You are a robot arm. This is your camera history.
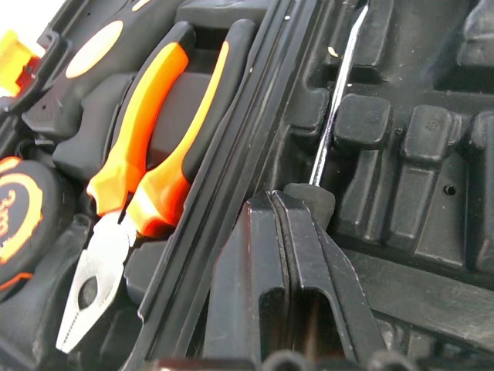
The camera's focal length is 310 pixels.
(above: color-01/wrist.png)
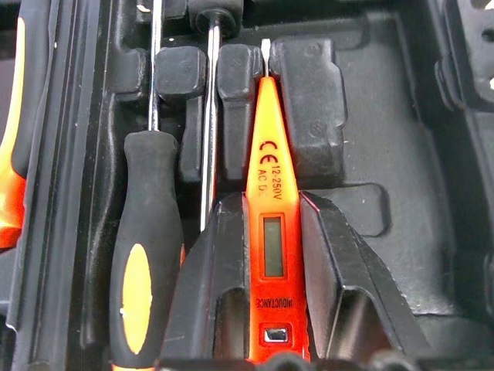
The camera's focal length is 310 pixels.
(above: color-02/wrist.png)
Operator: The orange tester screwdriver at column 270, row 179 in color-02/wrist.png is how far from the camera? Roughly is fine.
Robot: 10 centimeters
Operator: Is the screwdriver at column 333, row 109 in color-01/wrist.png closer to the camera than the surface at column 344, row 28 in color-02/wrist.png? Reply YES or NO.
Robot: YES
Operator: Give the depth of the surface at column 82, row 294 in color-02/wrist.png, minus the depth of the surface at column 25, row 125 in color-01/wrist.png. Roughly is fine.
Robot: -5 centimeters
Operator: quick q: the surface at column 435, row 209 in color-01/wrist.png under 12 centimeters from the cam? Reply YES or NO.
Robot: YES
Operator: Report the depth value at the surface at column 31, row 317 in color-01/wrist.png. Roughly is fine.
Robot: 10 centimeters
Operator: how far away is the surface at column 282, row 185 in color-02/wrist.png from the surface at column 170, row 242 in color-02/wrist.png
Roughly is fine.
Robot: 4 centimeters
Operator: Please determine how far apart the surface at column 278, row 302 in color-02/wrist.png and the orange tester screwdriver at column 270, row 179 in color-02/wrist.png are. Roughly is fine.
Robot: 4 centimeters
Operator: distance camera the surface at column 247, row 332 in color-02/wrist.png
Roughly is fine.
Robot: 6 centimeters
